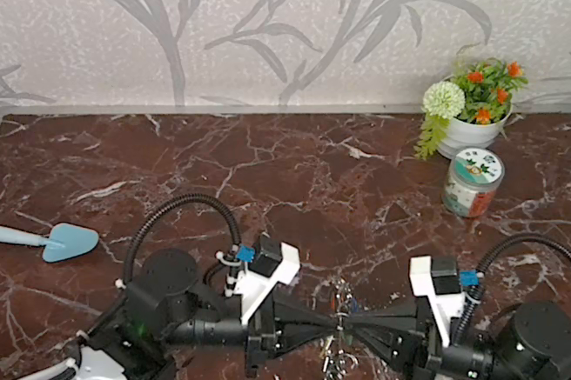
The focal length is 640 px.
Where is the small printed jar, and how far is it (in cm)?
(473, 175), 103.5 cm
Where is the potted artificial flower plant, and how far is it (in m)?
(469, 109), 1.062 m
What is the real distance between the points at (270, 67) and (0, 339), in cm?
65.8
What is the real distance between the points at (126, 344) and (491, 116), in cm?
71.2
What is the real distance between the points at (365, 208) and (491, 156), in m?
0.224
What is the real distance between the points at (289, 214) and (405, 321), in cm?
43.3
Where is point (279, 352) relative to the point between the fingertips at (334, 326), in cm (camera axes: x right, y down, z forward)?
-6.1, 2.7, -0.8
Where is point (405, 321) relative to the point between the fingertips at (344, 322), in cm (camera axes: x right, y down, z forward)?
6.0, -0.9, -3.2
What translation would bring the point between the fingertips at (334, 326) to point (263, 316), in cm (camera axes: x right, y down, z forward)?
-8.0, -2.1, -3.9
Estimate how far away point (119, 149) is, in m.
1.194
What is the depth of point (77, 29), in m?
1.141
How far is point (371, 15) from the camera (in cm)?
113.1
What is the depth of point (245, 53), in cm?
118.9
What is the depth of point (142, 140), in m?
1.205
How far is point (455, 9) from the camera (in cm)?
112.9
